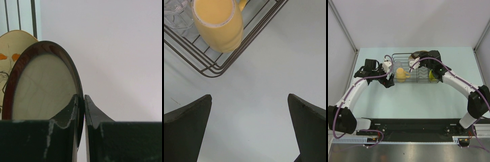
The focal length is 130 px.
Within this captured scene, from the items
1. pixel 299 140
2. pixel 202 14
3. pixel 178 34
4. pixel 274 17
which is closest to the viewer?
pixel 299 140

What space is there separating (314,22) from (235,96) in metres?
0.26

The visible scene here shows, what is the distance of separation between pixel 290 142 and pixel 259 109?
0.11 metres

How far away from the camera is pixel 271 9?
0.30m

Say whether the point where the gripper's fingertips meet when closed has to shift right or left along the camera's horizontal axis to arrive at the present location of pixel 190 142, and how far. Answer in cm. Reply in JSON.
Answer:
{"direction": "left", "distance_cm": 4.5}

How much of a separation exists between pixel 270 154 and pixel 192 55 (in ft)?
0.98

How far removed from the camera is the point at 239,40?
0.26m

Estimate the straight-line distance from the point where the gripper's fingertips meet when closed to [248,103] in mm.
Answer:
171

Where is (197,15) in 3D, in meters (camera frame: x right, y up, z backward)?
(-0.064, 0.089, -0.182)

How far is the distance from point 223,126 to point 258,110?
9.1 cm

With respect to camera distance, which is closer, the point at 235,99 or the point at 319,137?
the point at 319,137

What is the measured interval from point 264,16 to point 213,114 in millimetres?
258

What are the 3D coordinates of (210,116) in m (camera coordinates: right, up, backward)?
(-0.081, -0.082, -0.313)

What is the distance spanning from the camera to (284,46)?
316 mm

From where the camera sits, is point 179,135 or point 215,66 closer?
point 179,135

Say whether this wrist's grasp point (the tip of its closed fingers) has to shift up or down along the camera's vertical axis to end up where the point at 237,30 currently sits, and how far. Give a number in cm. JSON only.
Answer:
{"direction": "up", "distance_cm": 9.9}

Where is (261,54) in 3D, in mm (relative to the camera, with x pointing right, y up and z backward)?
(40, 64, -315)

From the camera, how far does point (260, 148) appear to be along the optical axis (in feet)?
1.05

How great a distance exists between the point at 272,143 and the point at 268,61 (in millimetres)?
202

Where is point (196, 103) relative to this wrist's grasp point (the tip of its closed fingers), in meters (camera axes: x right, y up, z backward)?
(-0.047, -0.002, 0.033)

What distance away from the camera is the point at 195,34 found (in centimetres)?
29.5

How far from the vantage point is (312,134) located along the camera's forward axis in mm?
91

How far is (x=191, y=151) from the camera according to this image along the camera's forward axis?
103mm

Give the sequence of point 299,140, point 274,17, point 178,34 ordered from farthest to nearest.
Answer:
point 274,17
point 178,34
point 299,140

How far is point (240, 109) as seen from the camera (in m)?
0.32

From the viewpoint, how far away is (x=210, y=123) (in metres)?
0.31

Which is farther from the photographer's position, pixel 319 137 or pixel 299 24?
pixel 299 24
